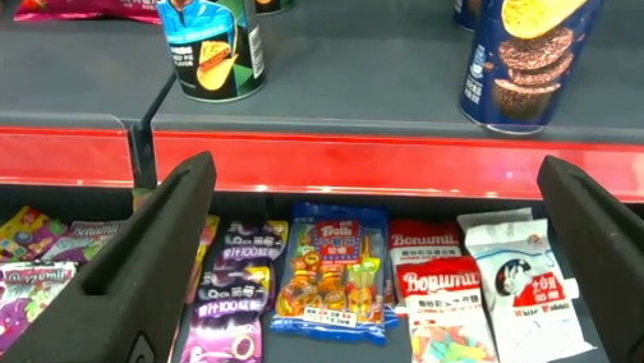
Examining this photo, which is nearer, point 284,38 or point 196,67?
point 196,67

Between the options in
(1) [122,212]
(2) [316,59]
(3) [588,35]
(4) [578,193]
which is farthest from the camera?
(1) [122,212]

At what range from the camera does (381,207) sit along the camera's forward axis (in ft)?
2.392

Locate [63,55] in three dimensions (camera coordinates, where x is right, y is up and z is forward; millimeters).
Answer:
(-218, 106, 368)

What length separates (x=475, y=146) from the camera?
0.269 meters

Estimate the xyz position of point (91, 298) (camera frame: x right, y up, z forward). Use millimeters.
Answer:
(-41, -21, 76)

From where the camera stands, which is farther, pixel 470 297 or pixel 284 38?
pixel 470 297

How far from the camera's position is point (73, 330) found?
0.070 meters

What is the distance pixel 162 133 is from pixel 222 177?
4.9cm

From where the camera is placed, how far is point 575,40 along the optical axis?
23.1cm

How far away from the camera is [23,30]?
0.405m

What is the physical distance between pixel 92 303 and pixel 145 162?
242mm

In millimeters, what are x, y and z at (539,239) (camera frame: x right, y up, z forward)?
(349, -93, 650)

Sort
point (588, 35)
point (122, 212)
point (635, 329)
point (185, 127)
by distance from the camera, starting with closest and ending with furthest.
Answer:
1. point (635, 329)
2. point (588, 35)
3. point (185, 127)
4. point (122, 212)

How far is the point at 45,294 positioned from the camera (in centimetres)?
67.2

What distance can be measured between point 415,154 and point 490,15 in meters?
0.094

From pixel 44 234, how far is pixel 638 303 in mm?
875

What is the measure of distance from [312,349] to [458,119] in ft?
1.378

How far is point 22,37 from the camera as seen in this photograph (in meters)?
0.394

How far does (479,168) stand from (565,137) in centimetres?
6.1

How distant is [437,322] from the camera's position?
1.911ft

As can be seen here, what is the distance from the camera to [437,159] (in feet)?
0.896
